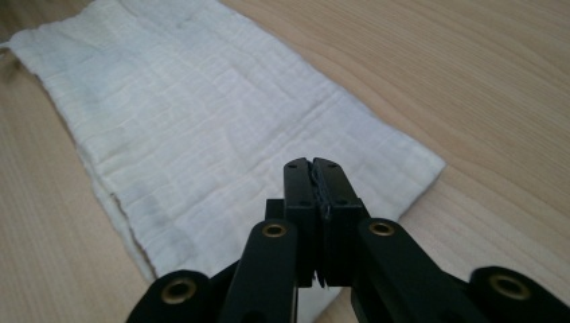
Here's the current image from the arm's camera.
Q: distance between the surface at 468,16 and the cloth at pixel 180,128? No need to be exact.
About 23cm.
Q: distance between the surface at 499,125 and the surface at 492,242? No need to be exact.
About 7cm.
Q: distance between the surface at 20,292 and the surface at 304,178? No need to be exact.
About 15cm.
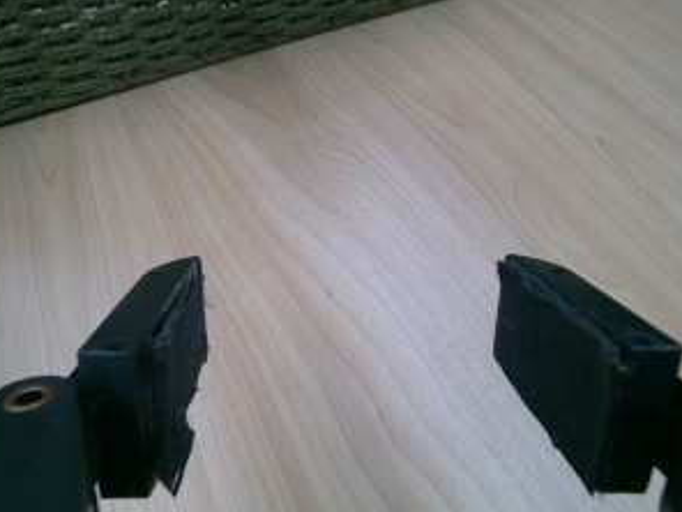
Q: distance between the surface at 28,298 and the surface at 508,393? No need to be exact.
About 22cm.
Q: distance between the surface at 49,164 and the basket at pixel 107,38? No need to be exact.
About 8cm.
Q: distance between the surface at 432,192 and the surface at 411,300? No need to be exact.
About 7cm.
